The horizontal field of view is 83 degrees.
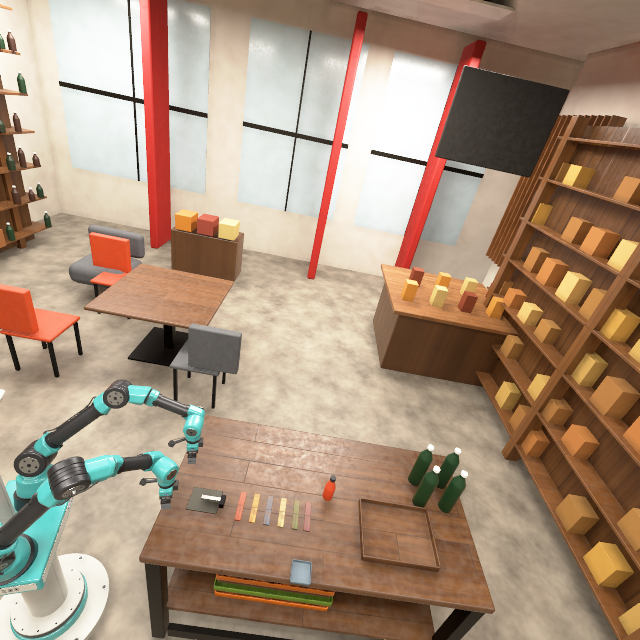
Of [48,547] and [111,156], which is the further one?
[111,156]

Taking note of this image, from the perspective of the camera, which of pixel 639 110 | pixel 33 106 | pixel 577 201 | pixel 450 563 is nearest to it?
pixel 450 563

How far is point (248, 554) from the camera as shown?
1622 millimetres

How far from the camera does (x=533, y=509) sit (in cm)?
316.1

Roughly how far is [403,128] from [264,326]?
404.4 cm

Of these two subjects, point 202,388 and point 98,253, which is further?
point 98,253

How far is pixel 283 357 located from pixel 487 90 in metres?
3.86

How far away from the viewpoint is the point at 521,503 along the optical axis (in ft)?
10.47

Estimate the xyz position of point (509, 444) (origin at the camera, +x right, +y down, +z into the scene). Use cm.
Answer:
(188.8, 124.0, 358.0)

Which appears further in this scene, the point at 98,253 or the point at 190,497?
the point at 98,253

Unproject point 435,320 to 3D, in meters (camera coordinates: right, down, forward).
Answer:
(1.293, 0.006, 4.022)

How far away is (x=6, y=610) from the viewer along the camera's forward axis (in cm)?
191.3

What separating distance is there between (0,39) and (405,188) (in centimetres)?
580.6

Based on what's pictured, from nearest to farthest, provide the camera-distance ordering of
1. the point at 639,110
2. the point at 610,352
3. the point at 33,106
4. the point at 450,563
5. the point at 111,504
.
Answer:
the point at 450,563, the point at 111,504, the point at 610,352, the point at 639,110, the point at 33,106

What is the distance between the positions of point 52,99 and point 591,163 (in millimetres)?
7806

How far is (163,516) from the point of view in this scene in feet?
5.55

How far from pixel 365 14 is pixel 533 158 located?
281.5cm

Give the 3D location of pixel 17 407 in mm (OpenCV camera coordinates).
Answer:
(-2562, 741, 3043)

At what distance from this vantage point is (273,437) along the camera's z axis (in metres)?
2.21

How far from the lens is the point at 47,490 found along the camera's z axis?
1206 mm

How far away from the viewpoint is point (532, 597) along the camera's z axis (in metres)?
2.53

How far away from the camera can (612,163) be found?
3.19 meters

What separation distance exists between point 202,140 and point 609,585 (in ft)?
24.05
